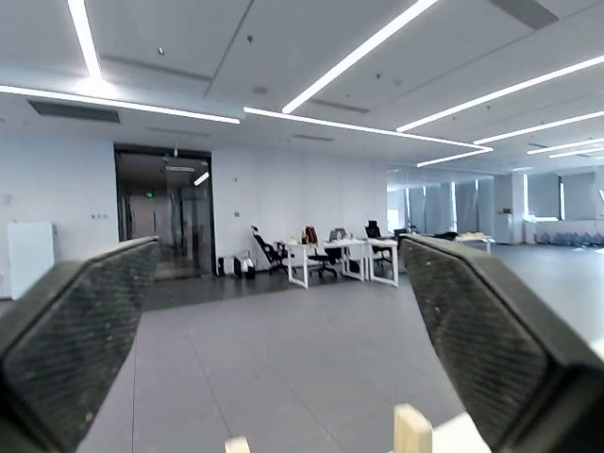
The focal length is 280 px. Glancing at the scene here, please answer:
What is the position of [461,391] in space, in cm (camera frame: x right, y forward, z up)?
(3.8, 6.6, -3.6)

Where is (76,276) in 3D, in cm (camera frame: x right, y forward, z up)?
(-4.7, 6.1, -0.8)

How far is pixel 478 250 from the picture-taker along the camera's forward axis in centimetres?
6.8

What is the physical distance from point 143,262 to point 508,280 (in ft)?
0.299

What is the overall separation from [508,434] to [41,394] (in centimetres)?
8.7

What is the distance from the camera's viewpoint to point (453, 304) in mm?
67

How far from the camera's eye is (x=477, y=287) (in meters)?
0.061

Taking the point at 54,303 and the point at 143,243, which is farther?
the point at 143,243

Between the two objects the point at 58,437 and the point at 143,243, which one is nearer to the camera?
the point at 58,437

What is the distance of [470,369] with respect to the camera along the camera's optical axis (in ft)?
0.205

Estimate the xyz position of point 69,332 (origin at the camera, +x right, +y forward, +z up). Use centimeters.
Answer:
(-4.7, 5.8, -2.0)

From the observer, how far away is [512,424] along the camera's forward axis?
0.172 feet

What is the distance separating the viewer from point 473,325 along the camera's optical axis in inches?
2.40

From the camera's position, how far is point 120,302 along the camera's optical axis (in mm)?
73

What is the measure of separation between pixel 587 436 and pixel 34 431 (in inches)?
3.67

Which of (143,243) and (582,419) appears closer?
(582,419)

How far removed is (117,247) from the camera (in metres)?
0.075

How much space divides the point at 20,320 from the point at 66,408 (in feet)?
0.061

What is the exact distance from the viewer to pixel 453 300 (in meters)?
0.067

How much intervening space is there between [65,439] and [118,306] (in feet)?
0.094
